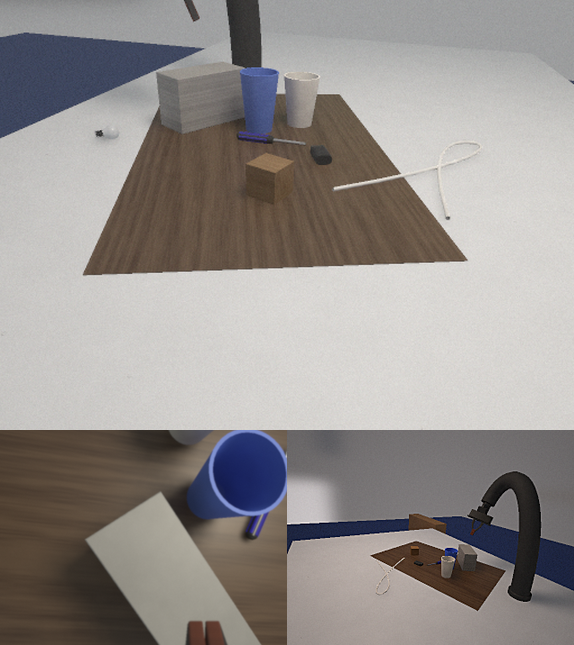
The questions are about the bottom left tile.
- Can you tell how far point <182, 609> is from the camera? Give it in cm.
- around 21.3 centimeters
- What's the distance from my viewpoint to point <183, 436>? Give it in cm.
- around 29.9 centimeters
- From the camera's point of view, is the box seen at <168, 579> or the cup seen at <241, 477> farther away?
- the cup
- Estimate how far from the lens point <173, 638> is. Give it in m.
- around 0.211 meters
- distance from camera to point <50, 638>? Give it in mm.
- around 295 millimeters
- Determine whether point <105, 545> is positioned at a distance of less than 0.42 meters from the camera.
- yes
